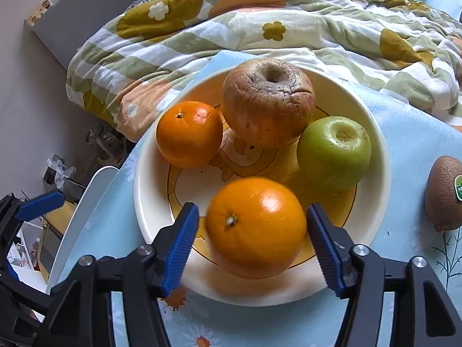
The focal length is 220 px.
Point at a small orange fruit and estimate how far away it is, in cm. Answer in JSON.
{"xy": [255, 218], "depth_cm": 9.9}
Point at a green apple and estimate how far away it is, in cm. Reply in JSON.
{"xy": [334, 146], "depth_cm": 12.1}
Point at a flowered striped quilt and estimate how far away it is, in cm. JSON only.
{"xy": [342, 24], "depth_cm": 47.2}
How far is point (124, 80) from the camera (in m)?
0.57
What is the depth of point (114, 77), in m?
0.57
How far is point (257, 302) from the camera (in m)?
0.10
